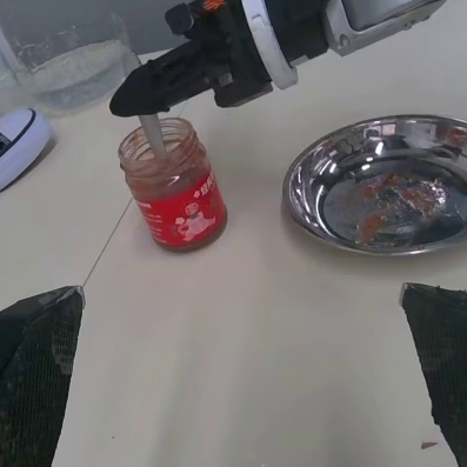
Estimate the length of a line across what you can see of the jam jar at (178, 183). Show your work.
True size ≈ 5.7 cm
Opposite edges: (136, 200), (213, 171)
Size in pixels = sqrt((213 - 136)^2 + (200 - 171)^2) = 82 px
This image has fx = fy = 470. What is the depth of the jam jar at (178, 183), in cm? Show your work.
Depth = focal length * true size / size in pixels = 470 * 5.7 / 82 = 32.7 cm
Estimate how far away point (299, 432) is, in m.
0.23
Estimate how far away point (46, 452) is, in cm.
7.8
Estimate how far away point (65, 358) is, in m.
0.09
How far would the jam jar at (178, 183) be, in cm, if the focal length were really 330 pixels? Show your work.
Depth = focal length * true size / size in pixels = 330 * 5.7 / 82 = 22.9 cm
